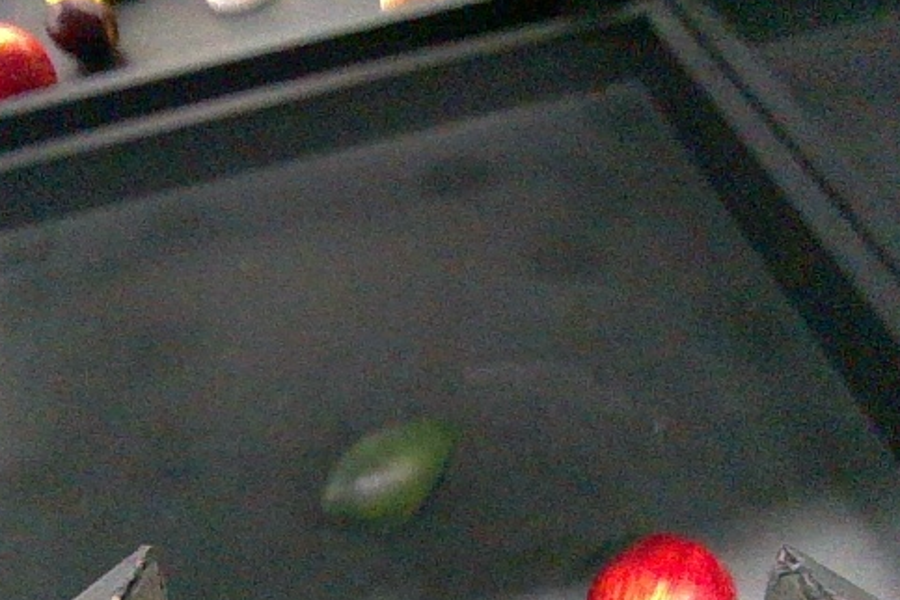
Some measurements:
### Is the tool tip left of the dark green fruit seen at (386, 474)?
no

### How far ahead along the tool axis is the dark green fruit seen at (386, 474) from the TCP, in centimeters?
I'd say 30.2 cm.

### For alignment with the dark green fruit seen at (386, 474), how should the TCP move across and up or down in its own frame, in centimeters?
Go 1.1 cm to the left and 20.2 cm down.

